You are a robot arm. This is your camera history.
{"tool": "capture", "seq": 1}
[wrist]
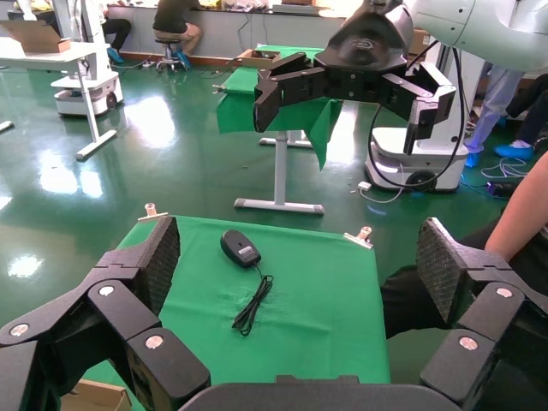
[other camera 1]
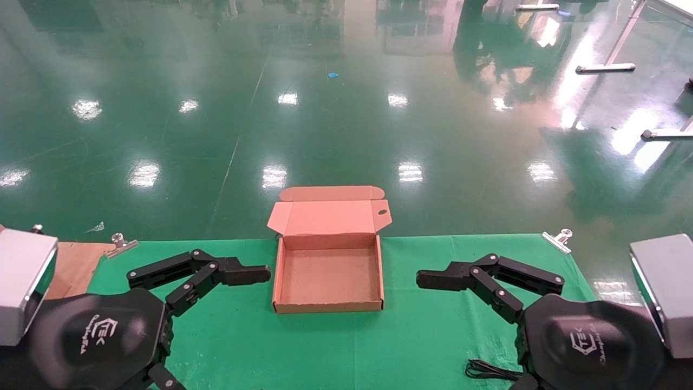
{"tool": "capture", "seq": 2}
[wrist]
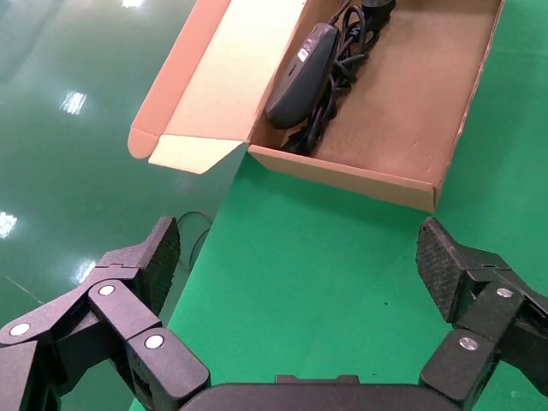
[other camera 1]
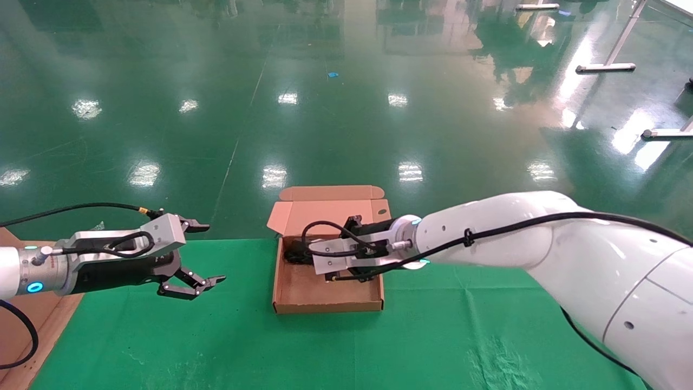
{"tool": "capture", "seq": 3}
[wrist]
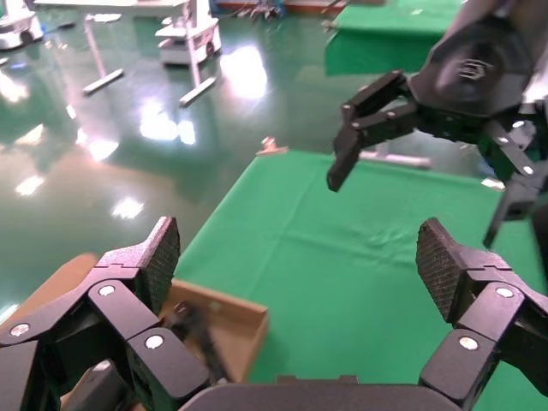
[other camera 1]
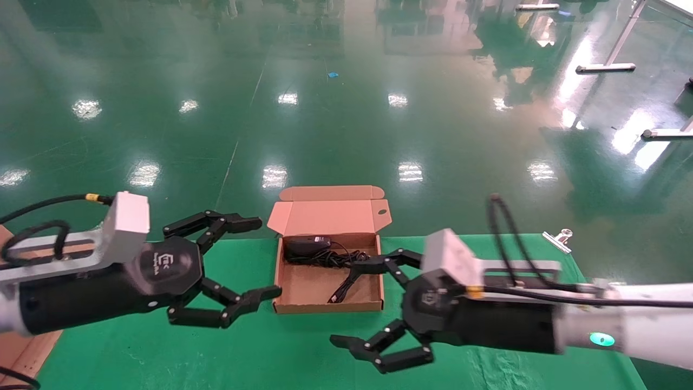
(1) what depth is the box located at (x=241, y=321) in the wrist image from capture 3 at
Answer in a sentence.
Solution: From where the picture was taken, the box located at (x=241, y=321) in the wrist image from capture 3 is about 0.53 meters away.
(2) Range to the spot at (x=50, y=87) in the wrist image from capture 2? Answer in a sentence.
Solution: Along the camera's viewing axis, the spot at (x=50, y=87) in the wrist image from capture 2 is 0.60 meters out.
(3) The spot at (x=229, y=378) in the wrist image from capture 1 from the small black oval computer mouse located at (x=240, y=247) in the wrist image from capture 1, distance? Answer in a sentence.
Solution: From the spot at (x=229, y=378) in the wrist image from capture 1 to the small black oval computer mouse located at (x=240, y=247) in the wrist image from capture 1 it is 0.28 meters.
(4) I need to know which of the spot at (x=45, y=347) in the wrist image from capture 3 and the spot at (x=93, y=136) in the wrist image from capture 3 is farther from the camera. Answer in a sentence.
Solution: From the camera's viewpoint, the farther of the spot at (x=45, y=347) in the wrist image from capture 3 and the spot at (x=93, y=136) in the wrist image from capture 3 is the spot at (x=93, y=136) in the wrist image from capture 3.
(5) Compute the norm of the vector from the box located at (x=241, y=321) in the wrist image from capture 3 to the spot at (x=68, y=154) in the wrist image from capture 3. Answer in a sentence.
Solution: The distance separating the box located at (x=241, y=321) in the wrist image from capture 3 and the spot at (x=68, y=154) in the wrist image from capture 3 is roughly 2.37 meters.
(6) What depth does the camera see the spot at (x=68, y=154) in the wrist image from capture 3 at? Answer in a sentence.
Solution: The z-distance from the camera to the spot at (x=68, y=154) in the wrist image from capture 3 is 2.44 meters.
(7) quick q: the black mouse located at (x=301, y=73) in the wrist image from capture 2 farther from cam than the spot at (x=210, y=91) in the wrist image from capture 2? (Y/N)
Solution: N
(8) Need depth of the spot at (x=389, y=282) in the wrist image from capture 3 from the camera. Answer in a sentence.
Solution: The spot at (x=389, y=282) in the wrist image from capture 3 sits 0.59 meters from the camera.
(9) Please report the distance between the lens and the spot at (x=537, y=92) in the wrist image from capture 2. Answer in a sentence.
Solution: In camera coordinates, the spot at (x=537, y=92) in the wrist image from capture 2 has a depth of 0.33 meters.
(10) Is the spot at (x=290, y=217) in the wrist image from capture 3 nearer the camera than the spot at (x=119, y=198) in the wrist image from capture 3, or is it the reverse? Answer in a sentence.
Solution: Depth-wise, of the spot at (x=290, y=217) in the wrist image from capture 3 and the spot at (x=119, y=198) in the wrist image from capture 3, the nearer is the spot at (x=290, y=217) in the wrist image from capture 3.
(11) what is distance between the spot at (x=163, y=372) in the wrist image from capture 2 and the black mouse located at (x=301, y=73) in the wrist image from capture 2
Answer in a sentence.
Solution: The Euclidean distance from the spot at (x=163, y=372) in the wrist image from capture 2 to the black mouse located at (x=301, y=73) in the wrist image from capture 2 measures 0.31 meters.
